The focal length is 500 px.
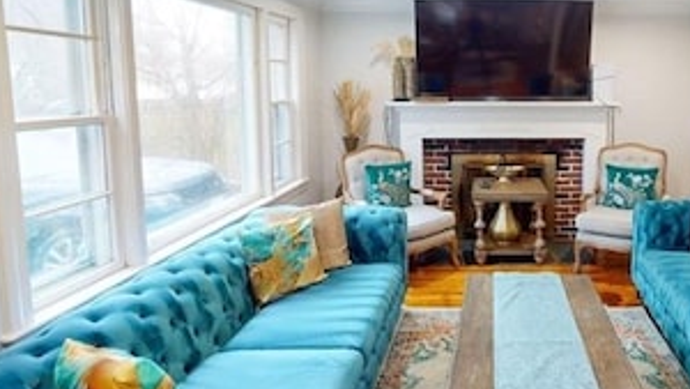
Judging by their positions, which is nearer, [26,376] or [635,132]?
[26,376]

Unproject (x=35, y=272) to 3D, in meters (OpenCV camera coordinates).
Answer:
(-1.09, 0.27, 2.46)

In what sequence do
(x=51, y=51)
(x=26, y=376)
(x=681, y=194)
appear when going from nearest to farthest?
(x=26, y=376)
(x=51, y=51)
(x=681, y=194)

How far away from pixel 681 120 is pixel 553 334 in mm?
3387

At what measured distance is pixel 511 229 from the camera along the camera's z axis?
4490 mm

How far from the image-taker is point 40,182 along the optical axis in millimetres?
2405

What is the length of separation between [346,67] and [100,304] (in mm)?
3292

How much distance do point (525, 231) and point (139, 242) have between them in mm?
3215

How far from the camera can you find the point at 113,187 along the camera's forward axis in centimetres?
269

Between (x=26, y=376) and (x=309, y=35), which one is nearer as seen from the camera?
(x=26, y=376)

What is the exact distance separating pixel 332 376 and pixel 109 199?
1.34 meters

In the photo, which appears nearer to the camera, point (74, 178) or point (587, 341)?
point (587, 341)

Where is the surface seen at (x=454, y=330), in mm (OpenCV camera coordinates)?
(718, 824, 3163)

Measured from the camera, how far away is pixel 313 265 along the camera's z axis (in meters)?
2.91

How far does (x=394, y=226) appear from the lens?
313 centimetres

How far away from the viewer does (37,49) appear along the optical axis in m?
2.32

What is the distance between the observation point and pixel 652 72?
4138mm

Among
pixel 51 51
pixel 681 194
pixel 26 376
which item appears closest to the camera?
pixel 26 376

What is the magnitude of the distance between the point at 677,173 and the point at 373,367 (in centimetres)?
371

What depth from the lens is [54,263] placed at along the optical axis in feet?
8.30

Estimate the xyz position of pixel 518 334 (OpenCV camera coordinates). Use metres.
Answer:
(0.79, 0.62, 2.19)

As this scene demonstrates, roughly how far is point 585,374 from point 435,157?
309 centimetres

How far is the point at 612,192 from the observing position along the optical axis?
3868 mm
